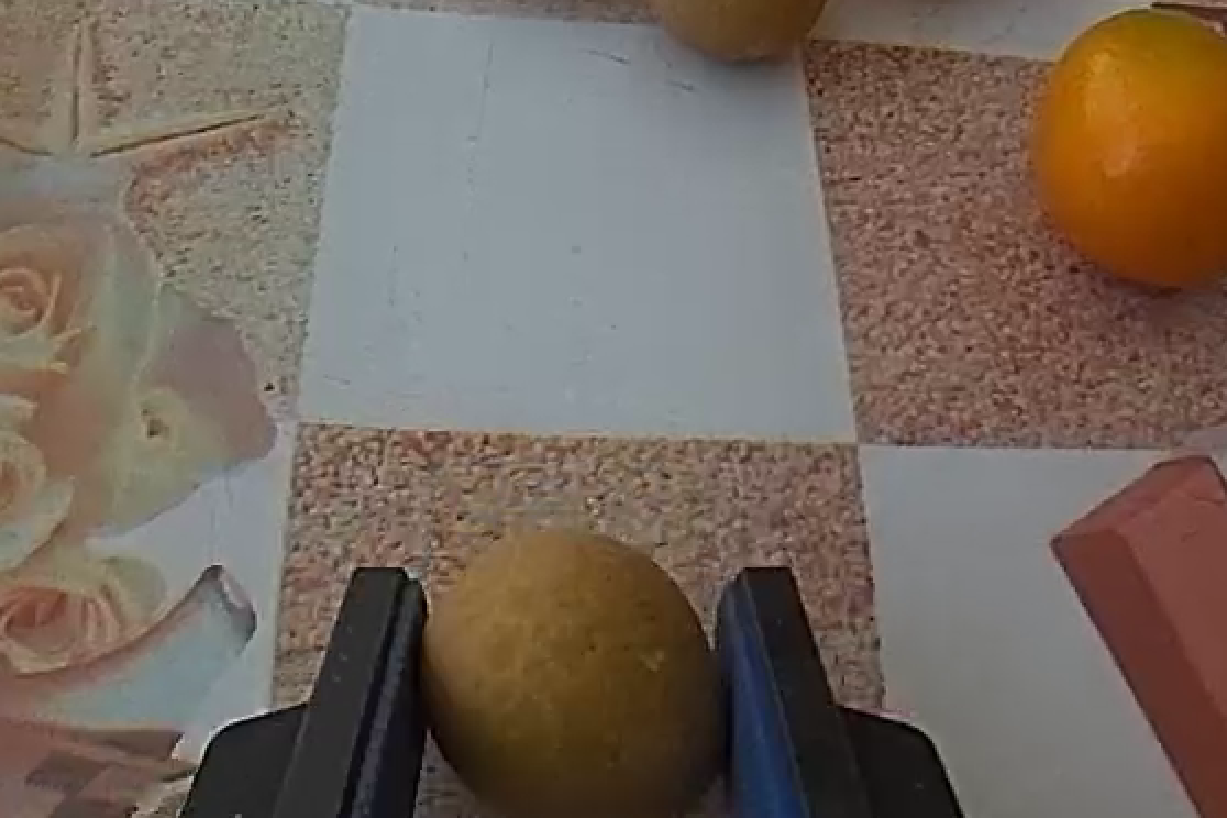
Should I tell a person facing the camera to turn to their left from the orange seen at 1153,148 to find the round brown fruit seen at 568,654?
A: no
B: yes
A
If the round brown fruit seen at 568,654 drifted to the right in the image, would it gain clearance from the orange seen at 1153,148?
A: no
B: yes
A
